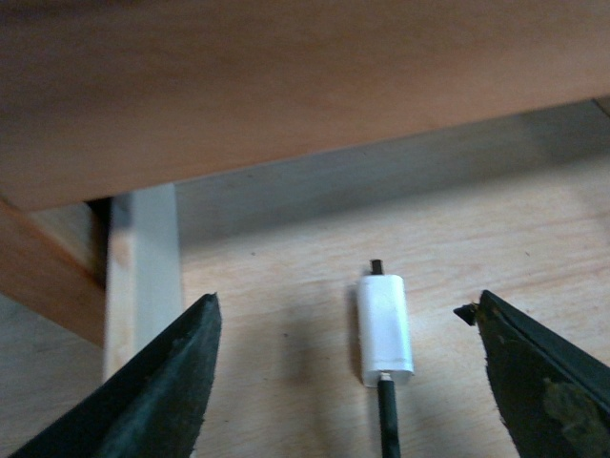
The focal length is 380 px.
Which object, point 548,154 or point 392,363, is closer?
point 392,363

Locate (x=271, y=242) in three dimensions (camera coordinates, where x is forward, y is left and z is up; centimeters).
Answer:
(24.3, 2.1, -0.5)

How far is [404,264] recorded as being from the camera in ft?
0.777

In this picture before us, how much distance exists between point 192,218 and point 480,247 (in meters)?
0.186

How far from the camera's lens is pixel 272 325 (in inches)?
8.69

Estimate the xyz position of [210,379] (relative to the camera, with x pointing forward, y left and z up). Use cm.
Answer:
(10.0, 2.5, -3.8)

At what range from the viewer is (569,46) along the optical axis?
0.117 meters

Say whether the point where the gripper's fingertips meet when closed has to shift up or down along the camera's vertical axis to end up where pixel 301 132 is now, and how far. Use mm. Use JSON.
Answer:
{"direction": "up", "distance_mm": 55}

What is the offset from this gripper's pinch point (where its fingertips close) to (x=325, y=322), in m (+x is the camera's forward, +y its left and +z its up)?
(0.121, -0.003, -0.030)

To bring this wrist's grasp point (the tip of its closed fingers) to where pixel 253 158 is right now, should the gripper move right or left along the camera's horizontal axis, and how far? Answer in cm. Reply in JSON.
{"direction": "left", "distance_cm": 2.7}

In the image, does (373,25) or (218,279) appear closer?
(373,25)

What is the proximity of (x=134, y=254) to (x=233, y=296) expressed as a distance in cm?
7.6

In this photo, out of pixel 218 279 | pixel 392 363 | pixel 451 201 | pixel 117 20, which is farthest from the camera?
pixel 451 201

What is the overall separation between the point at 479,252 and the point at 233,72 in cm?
19.6

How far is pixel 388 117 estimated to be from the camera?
0.424 feet

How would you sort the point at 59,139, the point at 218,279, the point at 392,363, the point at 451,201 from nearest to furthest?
the point at 59,139
the point at 392,363
the point at 218,279
the point at 451,201

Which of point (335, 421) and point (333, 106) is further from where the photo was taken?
point (335, 421)

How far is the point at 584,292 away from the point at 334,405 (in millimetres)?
155

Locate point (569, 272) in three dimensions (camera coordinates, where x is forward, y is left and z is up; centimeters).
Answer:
(22.2, -15.6, -2.2)

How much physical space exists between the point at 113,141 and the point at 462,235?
210 mm

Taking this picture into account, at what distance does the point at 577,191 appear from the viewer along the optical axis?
0.826ft

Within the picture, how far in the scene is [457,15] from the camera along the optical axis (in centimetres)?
10.1

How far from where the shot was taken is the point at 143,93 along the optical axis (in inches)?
3.89

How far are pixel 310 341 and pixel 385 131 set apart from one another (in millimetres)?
130

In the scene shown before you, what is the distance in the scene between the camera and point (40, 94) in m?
0.092

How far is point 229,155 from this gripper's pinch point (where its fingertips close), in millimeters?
64

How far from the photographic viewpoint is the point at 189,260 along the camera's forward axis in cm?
23.3
